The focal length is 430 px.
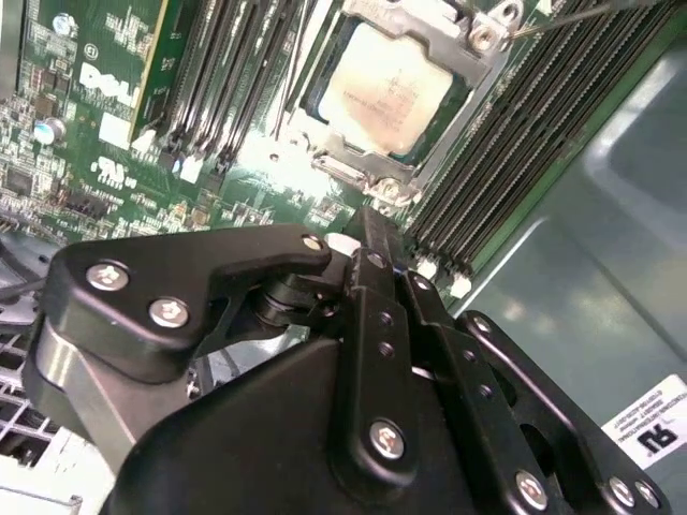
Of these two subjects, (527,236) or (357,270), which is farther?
(527,236)

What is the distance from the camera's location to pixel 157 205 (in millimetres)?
206

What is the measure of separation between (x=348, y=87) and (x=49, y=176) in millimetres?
146

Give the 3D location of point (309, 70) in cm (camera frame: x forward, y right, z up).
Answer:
(17.1, -1.3, 7.5)

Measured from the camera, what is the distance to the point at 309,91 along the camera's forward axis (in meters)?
0.174

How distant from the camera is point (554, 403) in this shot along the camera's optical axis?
0.098 metres

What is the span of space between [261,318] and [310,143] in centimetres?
9.9

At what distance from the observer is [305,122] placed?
0.177 m

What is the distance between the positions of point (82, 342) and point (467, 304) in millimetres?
194

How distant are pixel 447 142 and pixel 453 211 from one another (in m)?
0.034

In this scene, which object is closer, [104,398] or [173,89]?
[104,398]

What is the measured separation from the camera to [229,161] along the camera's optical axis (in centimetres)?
18.8

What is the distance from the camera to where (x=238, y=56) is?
16.8cm

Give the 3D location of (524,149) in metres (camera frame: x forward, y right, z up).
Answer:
(0.187, 0.081, 0.047)

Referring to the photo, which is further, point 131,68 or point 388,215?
point 388,215

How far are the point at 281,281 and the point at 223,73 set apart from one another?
10.8 cm

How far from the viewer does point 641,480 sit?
85 millimetres

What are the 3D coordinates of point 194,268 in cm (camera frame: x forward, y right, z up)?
(8.1, -2.8, -0.3)

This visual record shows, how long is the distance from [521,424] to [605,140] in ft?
0.465

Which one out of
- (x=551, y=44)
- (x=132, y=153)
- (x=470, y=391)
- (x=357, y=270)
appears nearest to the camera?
(x=470, y=391)

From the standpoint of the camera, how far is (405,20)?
0.492 feet

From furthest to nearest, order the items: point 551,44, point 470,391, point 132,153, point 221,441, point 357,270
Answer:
1. point 132,153
2. point 551,44
3. point 357,270
4. point 470,391
5. point 221,441

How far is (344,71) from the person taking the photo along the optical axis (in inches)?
6.50
